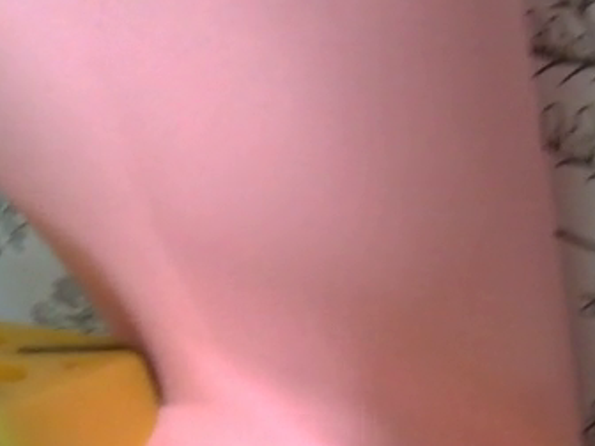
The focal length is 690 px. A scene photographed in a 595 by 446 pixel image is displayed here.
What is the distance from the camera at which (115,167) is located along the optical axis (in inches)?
4.65

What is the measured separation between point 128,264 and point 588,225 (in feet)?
0.258

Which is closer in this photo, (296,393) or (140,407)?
(296,393)

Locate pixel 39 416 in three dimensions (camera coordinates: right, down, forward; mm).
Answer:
(-39, 29, 101)

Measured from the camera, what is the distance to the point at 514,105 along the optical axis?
75 millimetres

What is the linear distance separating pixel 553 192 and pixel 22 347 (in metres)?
0.093

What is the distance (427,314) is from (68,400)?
6.0 cm

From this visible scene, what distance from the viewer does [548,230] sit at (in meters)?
0.076

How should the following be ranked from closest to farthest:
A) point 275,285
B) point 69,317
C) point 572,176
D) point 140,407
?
point 572,176
point 275,285
point 140,407
point 69,317

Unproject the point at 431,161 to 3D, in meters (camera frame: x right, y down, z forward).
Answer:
(0.015, -0.007, 0.080)

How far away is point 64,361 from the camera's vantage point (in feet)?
0.387

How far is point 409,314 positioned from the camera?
8.6 centimetres

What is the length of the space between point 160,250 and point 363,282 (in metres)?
0.041

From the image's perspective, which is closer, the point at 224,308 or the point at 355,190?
the point at 355,190

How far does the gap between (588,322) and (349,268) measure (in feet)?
0.097

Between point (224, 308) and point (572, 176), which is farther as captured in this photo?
point (224, 308)

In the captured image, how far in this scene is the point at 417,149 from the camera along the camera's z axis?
0.264 ft

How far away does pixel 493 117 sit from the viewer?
0.076 metres

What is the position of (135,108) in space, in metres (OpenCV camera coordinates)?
(-0.025, -0.018, 0.109)

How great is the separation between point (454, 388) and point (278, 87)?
0.143ft

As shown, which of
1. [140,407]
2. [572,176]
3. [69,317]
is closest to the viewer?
[572,176]

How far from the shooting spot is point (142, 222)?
11.7cm

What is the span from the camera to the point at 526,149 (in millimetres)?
75
